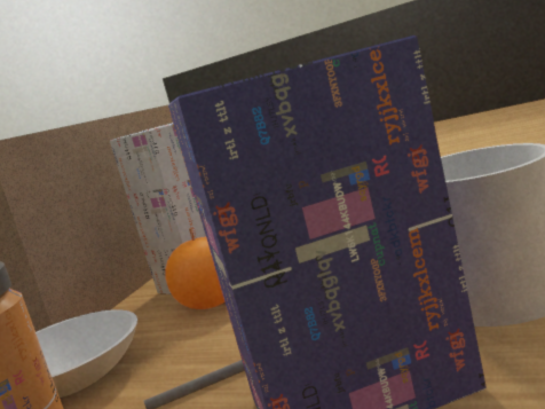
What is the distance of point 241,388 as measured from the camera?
0.308 meters

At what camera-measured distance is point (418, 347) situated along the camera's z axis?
0.789 ft

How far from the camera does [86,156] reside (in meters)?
0.514

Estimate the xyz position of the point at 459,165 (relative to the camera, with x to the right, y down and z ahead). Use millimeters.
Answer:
(122, -25, 365)

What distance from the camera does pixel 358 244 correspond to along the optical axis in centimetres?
22.8

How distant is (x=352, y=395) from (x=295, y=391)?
0.083 feet

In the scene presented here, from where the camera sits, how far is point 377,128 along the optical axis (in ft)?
0.732

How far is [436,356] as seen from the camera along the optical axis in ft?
0.798

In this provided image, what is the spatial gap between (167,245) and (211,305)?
8.2 centimetres

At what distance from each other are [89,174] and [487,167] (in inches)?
13.53

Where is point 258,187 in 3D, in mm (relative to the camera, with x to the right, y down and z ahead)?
(-5, -7, 214)

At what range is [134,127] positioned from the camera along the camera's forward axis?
1.949 feet

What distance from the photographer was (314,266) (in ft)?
0.735

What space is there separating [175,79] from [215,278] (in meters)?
1.125

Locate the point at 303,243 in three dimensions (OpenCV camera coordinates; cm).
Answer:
(1.3, 1.5, 22.2)

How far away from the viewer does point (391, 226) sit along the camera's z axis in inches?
9.05
